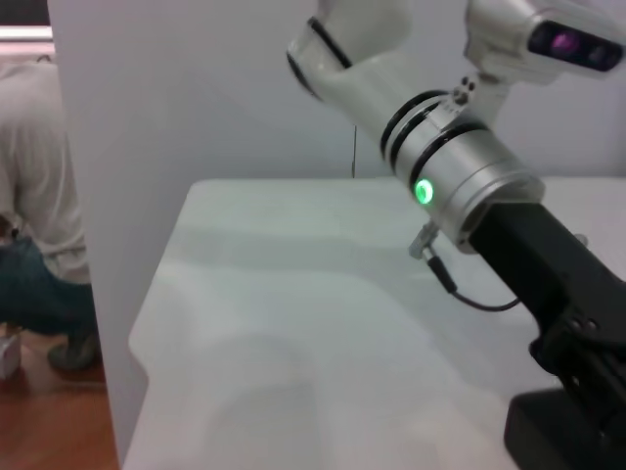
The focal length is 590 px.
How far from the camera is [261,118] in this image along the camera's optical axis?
771mm

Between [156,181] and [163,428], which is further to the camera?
[156,181]

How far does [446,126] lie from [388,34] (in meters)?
0.09

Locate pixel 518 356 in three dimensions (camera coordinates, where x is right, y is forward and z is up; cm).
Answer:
(13.6, 40.9, -8.2)

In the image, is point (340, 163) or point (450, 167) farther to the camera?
point (340, 163)

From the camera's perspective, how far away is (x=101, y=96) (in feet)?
2.50

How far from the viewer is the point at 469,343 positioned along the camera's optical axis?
420 mm

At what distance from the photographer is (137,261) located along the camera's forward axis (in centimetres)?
85.5

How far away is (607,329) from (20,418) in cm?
143.0

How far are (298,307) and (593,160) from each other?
0.51 meters

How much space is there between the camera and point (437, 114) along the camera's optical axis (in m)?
0.38

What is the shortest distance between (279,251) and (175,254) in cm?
9.7

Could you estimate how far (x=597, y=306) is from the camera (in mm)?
296

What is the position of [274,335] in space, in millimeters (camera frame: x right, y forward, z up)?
(-33, 433, -72)

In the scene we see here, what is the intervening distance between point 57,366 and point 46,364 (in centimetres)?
6.8

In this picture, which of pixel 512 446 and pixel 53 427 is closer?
pixel 512 446

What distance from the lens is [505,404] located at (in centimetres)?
36.3

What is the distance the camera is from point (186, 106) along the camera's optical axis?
76.6 centimetres

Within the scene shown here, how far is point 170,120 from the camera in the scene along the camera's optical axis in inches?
30.46

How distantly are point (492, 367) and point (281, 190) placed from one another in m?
0.39

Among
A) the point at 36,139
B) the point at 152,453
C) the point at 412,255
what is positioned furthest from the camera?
the point at 36,139

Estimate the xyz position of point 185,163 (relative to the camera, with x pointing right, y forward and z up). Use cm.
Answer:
(-18.0, 79.5, 10.0)

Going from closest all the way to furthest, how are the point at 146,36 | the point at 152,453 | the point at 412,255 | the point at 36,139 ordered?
1. the point at 152,453
2. the point at 412,255
3. the point at 146,36
4. the point at 36,139
